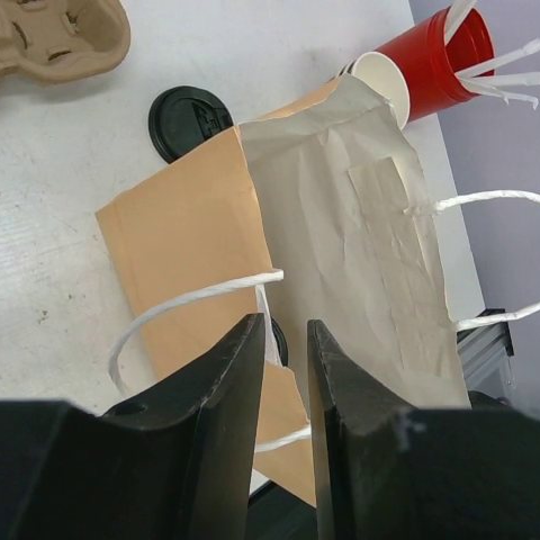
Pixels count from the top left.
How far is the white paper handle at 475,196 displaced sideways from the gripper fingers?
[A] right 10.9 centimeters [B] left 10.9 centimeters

A

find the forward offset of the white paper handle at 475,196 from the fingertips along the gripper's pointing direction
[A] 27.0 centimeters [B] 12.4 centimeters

B

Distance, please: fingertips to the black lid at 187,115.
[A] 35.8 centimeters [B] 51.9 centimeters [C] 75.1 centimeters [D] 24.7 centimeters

A

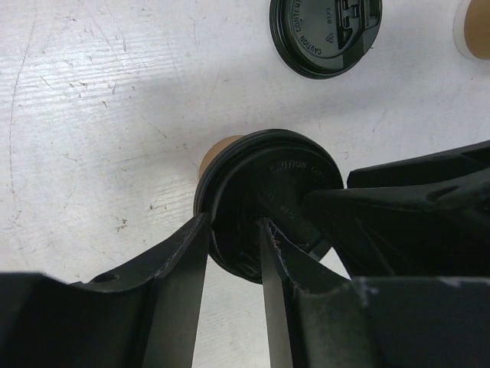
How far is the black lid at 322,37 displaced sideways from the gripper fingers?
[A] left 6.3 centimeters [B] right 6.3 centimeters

B

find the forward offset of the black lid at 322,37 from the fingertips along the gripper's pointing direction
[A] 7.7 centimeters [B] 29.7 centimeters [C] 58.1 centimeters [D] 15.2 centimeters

D

